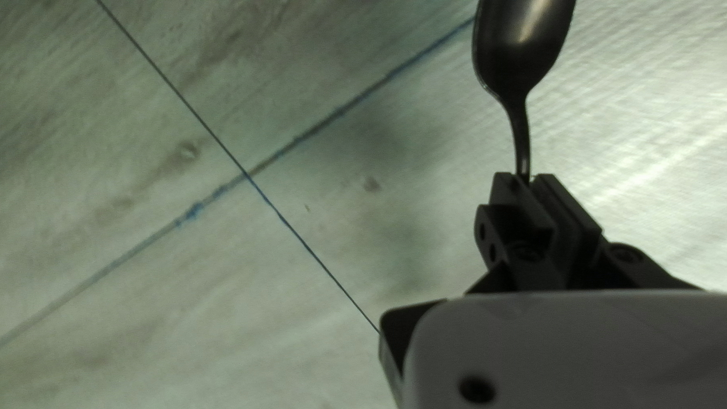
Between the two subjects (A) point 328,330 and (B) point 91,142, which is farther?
(A) point 328,330

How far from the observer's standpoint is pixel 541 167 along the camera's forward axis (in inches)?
7.74

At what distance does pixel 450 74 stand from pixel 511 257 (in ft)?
0.33

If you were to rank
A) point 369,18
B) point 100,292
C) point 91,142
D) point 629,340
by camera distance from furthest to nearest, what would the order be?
point 100,292
point 91,142
point 369,18
point 629,340

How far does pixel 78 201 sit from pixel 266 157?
105 millimetres

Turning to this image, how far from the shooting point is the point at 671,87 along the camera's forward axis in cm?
17.9

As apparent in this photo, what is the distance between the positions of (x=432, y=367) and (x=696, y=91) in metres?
0.19

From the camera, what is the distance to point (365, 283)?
228mm

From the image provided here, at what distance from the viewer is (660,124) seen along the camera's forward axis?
0.609ft

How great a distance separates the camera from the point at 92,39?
17.9 cm

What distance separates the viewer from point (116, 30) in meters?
0.18

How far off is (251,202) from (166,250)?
5.8 centimetres

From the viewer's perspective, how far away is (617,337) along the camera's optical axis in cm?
7.2

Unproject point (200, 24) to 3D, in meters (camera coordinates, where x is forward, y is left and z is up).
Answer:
(0.175, 0.069, 0.077)

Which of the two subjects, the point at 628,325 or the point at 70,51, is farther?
the point at 70,51

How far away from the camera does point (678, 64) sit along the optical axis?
17.5 cm

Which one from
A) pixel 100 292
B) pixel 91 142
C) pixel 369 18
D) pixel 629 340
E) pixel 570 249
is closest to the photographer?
pixel 629 340

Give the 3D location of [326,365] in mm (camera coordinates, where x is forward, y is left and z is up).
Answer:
(254, 21, -101)

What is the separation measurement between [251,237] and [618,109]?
188mm

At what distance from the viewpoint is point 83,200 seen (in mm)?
212

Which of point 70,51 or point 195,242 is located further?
point 195,242

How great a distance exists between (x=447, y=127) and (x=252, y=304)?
147 mm

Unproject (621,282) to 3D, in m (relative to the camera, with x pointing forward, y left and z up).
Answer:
(0.106, -0.068, -0.021)
